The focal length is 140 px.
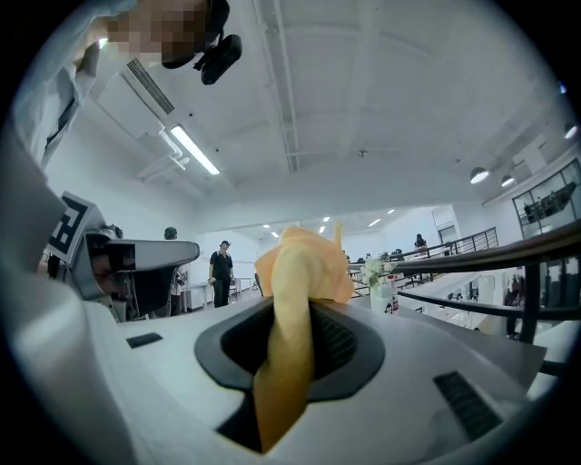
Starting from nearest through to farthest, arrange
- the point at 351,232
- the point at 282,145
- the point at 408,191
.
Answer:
the point at 282,145 < the point at 408,191 < the point at 351,232

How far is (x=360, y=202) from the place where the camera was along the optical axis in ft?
10.284

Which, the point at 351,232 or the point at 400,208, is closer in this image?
the point at 400,208

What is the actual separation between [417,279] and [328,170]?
4.045m

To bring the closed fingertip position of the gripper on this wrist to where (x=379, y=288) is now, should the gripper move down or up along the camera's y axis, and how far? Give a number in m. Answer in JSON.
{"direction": "down", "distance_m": 0.243}

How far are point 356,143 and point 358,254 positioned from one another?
4.358m

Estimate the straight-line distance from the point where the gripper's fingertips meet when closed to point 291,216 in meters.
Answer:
3.143

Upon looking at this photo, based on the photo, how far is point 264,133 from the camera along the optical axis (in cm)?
225.8

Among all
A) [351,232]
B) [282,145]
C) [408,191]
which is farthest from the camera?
[351,232]

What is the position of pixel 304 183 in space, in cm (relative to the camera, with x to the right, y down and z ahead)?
(28.6, -115.1, 330.3)

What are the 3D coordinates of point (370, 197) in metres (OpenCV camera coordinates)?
(1.937, -0.813, 3.103)

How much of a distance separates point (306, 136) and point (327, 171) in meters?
1.070

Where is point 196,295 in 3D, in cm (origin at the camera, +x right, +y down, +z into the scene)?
(-260.4, 176.9, 304.3)

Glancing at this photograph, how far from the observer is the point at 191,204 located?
335.7 cm

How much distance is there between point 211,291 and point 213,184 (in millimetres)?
3178

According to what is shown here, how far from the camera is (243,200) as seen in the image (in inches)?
134.33

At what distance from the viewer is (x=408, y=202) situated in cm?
295.9

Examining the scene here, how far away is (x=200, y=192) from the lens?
3277mm

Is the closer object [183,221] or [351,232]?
[183,221]

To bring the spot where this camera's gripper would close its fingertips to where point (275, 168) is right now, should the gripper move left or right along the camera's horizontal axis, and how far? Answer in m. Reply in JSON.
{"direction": "left", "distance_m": 0.439}

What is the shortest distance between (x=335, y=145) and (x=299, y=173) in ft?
3.645

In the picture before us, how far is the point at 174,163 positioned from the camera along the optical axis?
70.48 inches

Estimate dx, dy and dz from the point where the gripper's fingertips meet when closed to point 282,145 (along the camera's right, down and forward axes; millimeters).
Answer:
(-198, -1728, 2359)

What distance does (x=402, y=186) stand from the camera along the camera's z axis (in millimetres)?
2998

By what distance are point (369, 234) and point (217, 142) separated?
6.063 meters

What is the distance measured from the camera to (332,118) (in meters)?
2.107
